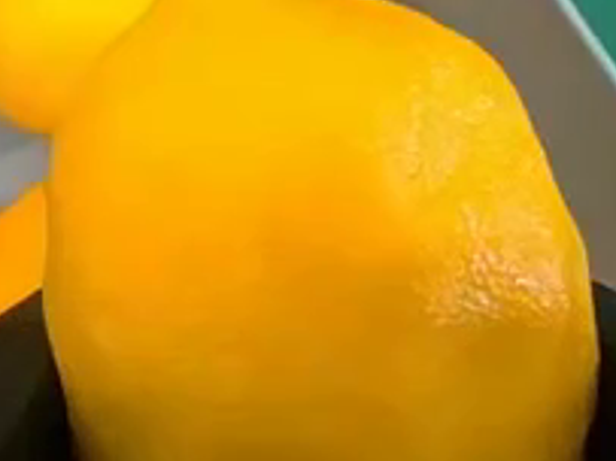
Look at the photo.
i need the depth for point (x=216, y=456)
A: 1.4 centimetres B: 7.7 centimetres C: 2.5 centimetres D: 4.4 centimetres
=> B
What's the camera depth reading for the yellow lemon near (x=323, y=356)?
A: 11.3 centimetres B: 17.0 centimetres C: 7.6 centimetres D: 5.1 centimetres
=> C
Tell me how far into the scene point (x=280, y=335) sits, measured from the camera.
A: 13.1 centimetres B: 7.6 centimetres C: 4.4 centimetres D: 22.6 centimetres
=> B
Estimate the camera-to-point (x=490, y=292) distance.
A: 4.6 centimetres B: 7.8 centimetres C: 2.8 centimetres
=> B
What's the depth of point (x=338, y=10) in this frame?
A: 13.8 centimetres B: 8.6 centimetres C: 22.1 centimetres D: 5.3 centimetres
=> B
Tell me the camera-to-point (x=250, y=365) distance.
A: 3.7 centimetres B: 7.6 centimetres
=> B
